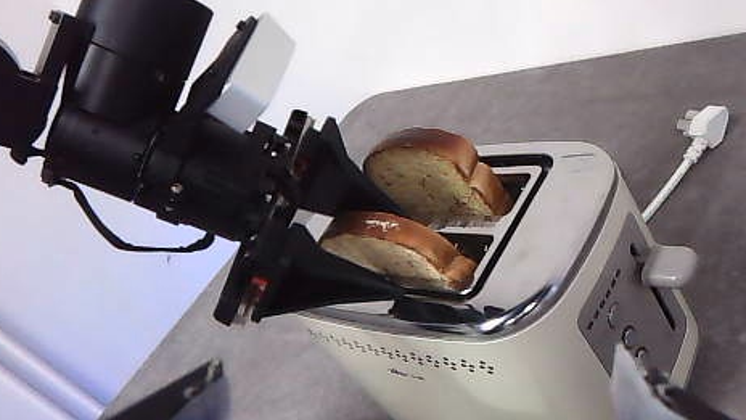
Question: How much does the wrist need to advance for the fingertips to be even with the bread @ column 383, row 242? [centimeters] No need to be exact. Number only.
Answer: 28

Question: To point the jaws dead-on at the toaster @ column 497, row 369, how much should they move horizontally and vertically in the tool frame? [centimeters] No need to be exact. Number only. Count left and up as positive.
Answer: (-4, -14)

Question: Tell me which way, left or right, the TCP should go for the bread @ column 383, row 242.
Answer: left

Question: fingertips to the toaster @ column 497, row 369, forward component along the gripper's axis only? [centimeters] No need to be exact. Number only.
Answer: 24

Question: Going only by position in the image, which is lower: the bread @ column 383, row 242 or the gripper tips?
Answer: the gripper tips

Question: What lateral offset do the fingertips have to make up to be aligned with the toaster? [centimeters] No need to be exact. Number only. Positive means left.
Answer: -4

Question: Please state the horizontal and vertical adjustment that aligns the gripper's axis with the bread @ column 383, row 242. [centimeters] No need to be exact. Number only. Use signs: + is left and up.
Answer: (2, -8)

